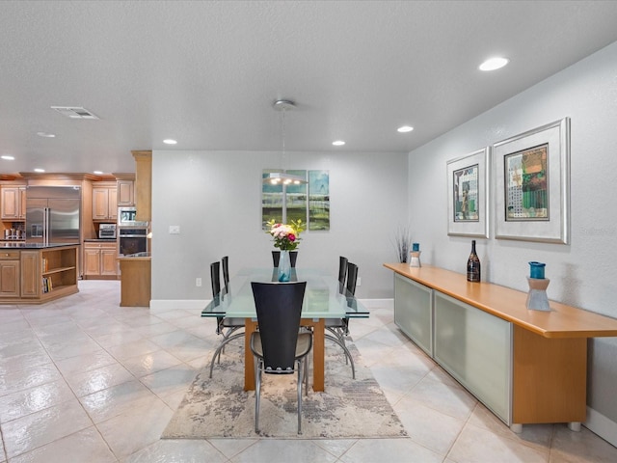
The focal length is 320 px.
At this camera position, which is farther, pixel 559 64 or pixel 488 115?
pixel 488 115

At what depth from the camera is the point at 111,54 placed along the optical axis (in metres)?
2.08

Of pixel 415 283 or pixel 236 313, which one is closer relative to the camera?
pixel 236 313

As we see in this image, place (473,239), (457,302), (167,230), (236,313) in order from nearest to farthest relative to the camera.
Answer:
(236,313), (457,302), (473,239), (167,230)

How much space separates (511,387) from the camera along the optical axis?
77.7 inches

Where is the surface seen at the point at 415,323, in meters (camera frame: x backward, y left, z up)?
(-3.38, -1.15, -0.99)

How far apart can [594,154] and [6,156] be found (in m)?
7.61

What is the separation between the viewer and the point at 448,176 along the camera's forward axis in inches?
146

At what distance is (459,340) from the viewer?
8.39 ft

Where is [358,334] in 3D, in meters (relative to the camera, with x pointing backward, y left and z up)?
(-3.85, -0.61, -1.25)

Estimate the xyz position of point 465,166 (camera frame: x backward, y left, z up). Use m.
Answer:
(-3.36, -1.67, 0.69)

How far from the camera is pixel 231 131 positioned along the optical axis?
3861 millimetres

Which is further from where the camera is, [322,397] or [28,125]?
[28,125]

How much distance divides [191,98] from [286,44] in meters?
1.26

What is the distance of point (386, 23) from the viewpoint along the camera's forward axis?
1750 millimetres

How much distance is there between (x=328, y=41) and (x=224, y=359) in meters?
2.85

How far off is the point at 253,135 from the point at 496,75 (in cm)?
269

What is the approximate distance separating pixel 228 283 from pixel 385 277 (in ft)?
8.77

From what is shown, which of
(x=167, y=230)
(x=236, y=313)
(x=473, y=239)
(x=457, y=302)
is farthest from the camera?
(x=167, y=230)

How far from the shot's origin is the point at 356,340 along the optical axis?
3.65 metres

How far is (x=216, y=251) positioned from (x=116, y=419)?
2900 millimetres

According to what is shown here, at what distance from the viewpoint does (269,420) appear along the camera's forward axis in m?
2.13

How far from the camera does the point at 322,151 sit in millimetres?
4887
